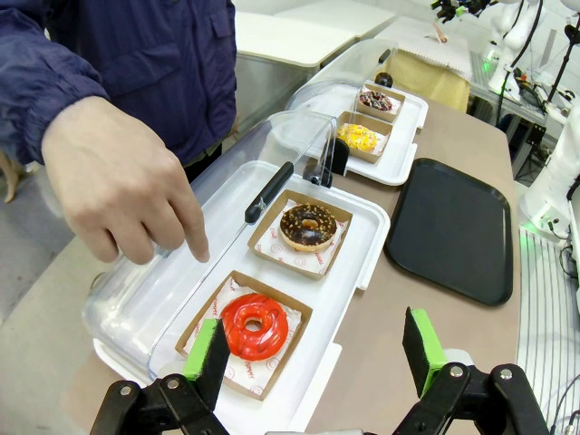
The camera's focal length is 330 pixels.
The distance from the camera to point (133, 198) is 19.4 centimeters.
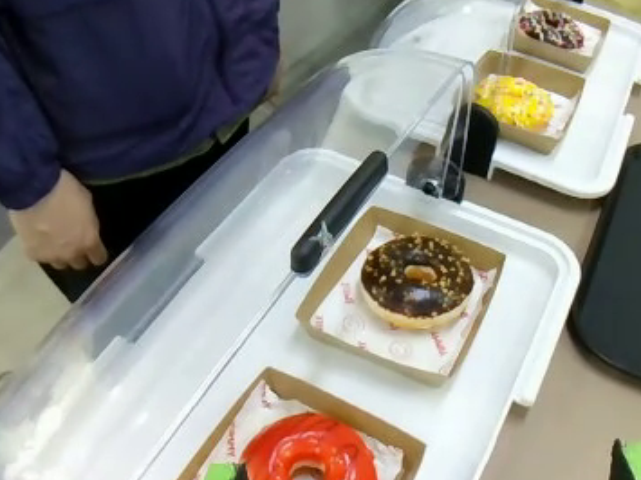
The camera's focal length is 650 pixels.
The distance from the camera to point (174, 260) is 51.9 centimeters.
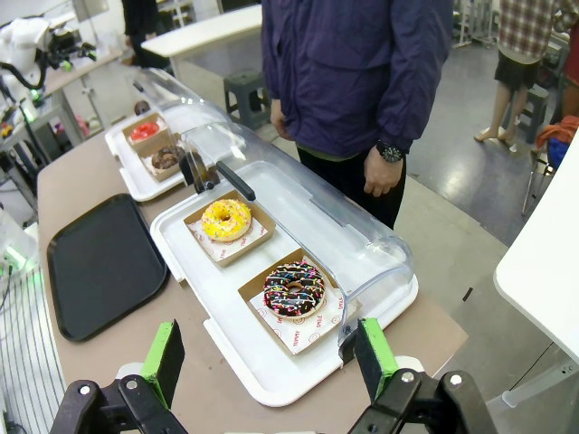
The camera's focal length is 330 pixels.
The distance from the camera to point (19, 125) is 154.9 centimeters.
